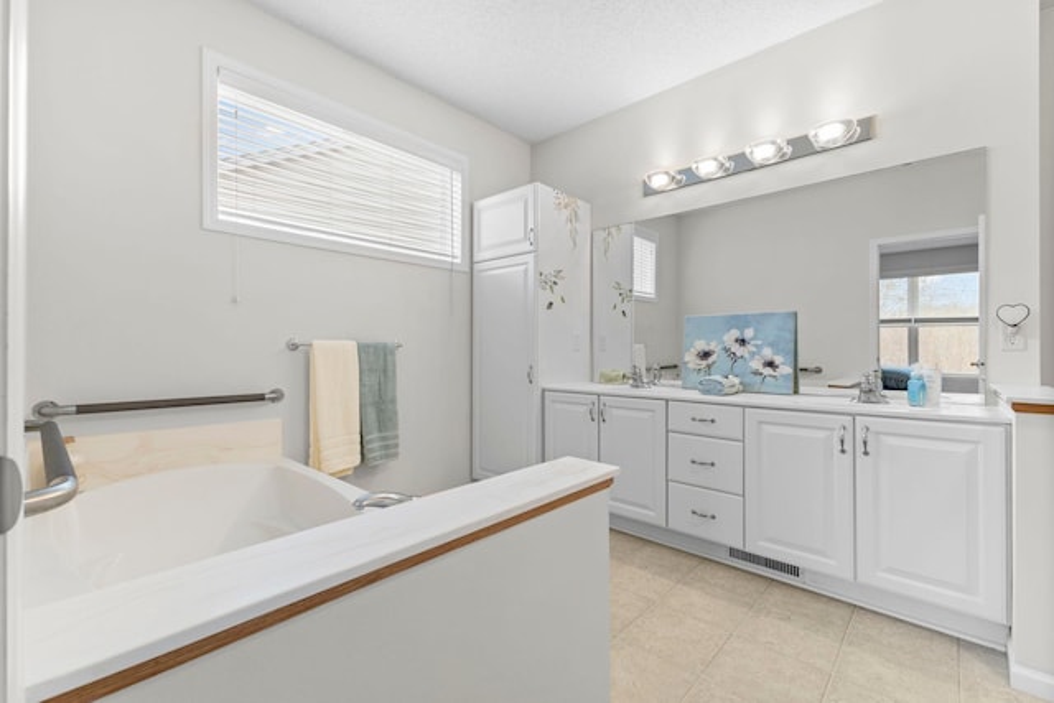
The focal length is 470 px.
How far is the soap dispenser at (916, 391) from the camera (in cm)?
196.1
